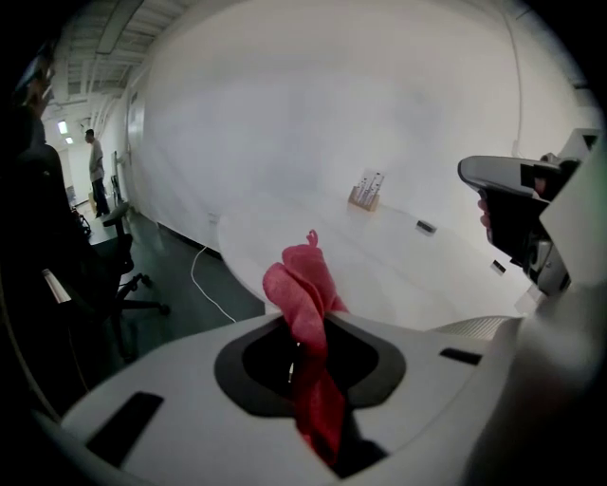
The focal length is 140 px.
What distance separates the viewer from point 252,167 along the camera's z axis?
26.98 inches

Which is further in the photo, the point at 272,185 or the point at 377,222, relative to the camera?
the point at 272,185

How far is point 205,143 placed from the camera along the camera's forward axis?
68.3 cm

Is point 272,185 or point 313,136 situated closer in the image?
point 313,136

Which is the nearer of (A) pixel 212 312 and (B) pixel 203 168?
(B) pixel 203 168

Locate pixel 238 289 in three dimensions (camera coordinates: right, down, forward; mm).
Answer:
(-552, 394, 1100)

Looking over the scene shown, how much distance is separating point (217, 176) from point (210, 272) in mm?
853

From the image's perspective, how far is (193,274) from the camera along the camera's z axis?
3.625 ft

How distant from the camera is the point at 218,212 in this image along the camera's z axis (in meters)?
0.906

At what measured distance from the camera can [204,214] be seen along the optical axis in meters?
0.964

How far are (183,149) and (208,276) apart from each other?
41.61 inches

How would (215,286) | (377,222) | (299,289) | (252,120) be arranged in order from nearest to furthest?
1. (299,289)
2. (377,222)
3. (252,120)
4. (215,286)

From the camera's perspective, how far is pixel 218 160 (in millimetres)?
719

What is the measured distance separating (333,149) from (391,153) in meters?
0.246

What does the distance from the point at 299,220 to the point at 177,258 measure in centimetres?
156.7

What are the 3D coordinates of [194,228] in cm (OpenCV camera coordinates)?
(-97.5, -13.0, 108.5)

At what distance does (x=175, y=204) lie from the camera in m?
1.035

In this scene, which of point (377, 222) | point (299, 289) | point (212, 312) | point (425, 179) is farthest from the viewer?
point (212, 312)

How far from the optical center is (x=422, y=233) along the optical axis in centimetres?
41.2

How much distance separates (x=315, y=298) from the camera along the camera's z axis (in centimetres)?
9.8

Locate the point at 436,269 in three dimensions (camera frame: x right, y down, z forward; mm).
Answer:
(304, 60, 256)

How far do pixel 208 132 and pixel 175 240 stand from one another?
51.28 inches

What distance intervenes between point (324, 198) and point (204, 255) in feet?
4.417
